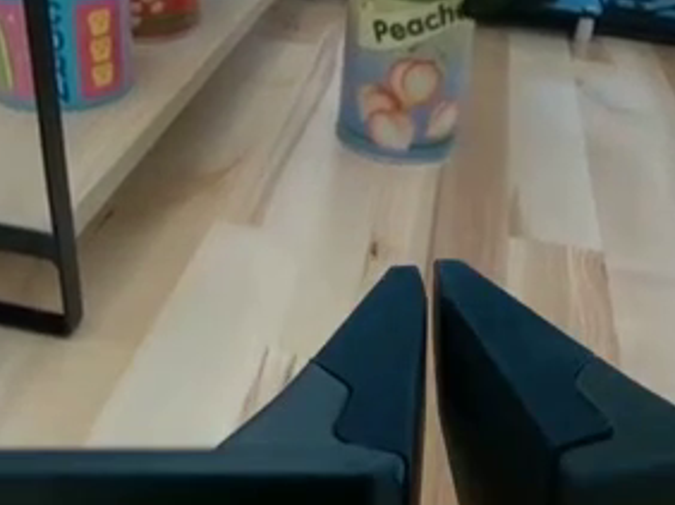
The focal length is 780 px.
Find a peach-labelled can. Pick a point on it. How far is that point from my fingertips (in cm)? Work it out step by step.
Where the fingertips would meet: at (424, 296), depth ≈ 11.0 cm
Peach-labelled can: at (405, 61), depth ≈ 37.6 cm
Forward = object depth - fingertip depth = 37.6 - 11.0 = 26.6 cm
Right of the fingertips ≈ 1.6 cm
Down from the fingertips ≈ -6.7 cm
Total distance = √(forward² + right² + down²) = √(26.6² + 1.6² + (-6.7)²) = 27.5 cm
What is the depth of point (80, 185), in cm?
27.7
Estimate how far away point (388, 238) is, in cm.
34.5
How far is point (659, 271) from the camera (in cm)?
34.4
